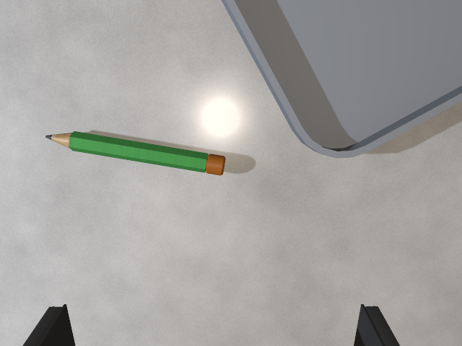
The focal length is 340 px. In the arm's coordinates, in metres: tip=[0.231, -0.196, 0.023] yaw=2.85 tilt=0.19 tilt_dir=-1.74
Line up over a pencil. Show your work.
Pencil: pixel (141, 152)
Where the gripper would land: (227, 208)
Offset right in the image ≈ -0.043 m
Offset up in the image ≈ 0.033 m
Image right, in the arm's axes = (cos(yaw), sin(yaw)) = (cos(2.85), sin(2.85)) = (-0.958, 0.287)
Image up, in the arm's axes = (-sin(yaw), cos(yaw)) = (-0.287, -0.958)
Move = offset right · image right + offset up · image up = -0.043 · (-0.958, 0.287) + 0.033 · (-0.287, -0.958) = (0.032, -0.044) m
New position = tip + move = (0.231, -0.196) + (0.032, -0.044) = (0.263, -0.240) m
Distance to move = √(0.032² + (-0.044)²) = 0.054 m
Already lined up (within 0.02 m)? 0.054 ≥ 0.02, so no
